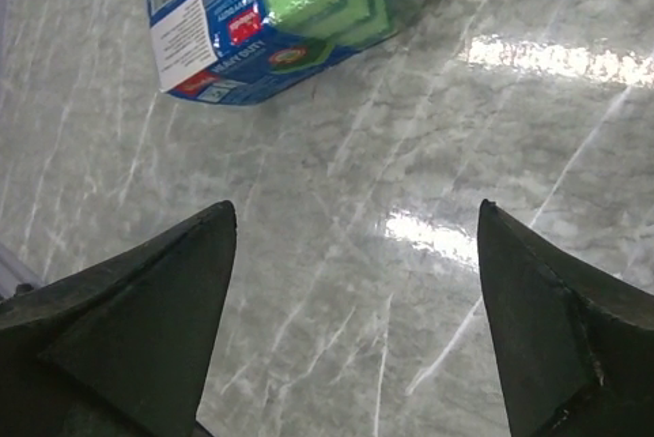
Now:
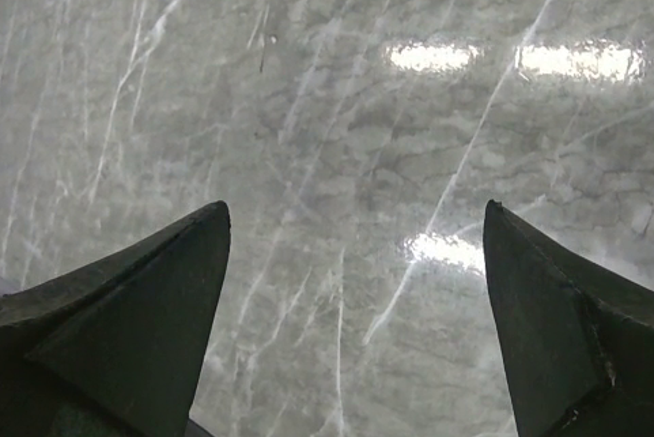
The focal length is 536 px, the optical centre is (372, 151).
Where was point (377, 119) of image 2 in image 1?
[438, 167]
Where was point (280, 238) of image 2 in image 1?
[323, 273]
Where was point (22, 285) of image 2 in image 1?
[44, 274]
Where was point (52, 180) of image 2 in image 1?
[80, 175]
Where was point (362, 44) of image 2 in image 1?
[427, 85]
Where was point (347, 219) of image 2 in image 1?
[397, 265]
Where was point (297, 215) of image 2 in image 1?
[342, 252]
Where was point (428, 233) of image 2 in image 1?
hidden
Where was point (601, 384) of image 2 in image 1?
on the gripper
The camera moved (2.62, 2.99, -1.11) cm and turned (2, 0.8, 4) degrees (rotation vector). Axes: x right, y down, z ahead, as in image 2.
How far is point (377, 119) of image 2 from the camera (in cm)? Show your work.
In image 1: (438, 167)
Lens distortion: small
Without the rotation = (438, 167) rotated by (-2, -0.8, -4) degrees = (432, 181)
Parallax in y = 181 − 119 = 62 px
Pixels from centre = 181 − 151 = 30 px
Depth = (focal length × move down − pixels from centre × move ahead) ÷ parallax = (536 × 2.99 − 30 × (-1.11)) ÷ 62 = (1602.64 − (-33.3)) ÷ 62 = 1635.94 ÷ 62 = 26.4 cm
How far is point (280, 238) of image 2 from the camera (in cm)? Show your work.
In image 1: (323, 273)
Lens distortion: small
Without the rotation = (323, 273) rotated by (-2, -0.8, -4) degrees = (324, 296)
Parallax in y = 296 − 238 = 58 px
Pixels from centre = 296 − 151 = 145 px
Depth = (focal length × move down − pixels from centre × move ahead) ÷ parallax = (536 × 2.99 − 145 × (-1.11)) ÷ 58 = (1602.64 − (-160.95)) ÷ 58 = 1763.59 ÷ 58 = 30.4 cm
